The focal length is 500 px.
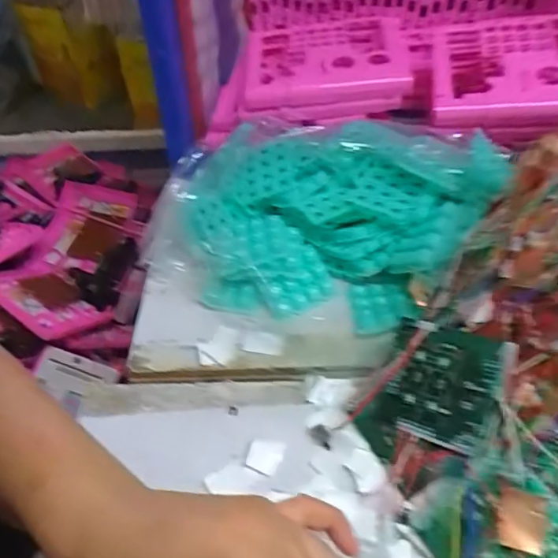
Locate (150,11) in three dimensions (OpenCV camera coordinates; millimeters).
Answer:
(-116, -242, 454)

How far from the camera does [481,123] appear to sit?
44.7 cm

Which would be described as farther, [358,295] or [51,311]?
[51,311]

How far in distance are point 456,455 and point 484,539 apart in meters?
0.047

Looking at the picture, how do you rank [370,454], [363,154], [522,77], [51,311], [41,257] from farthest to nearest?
[41,257]
[51,311]
[522,77]
[363,154]
[370,454]

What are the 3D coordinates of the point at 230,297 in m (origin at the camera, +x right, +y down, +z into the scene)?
(-0.039, 0.015, 0.409)

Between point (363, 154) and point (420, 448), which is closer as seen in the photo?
point (420, 448)

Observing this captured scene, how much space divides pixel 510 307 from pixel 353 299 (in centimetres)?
12.7

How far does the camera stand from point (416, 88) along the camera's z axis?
0.563 metres

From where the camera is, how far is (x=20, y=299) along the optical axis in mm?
731

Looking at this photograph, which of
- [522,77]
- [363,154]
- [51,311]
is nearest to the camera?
[363,154]

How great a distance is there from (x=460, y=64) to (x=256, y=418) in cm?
43.5

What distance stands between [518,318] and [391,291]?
0.369 ft

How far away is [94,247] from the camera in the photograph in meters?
0.873

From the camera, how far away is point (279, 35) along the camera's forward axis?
57.3cm

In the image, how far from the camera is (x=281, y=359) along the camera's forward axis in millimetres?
374

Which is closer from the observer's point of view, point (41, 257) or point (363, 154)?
point (363, 154)

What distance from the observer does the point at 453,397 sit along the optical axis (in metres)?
0.314

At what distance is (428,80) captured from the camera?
55.4 centimetres

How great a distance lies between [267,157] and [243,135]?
34mm

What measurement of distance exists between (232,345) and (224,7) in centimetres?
41.0

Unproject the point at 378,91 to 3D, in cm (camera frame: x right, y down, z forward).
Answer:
(9.5, -17.9, 48.0)

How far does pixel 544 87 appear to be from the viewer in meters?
0.452
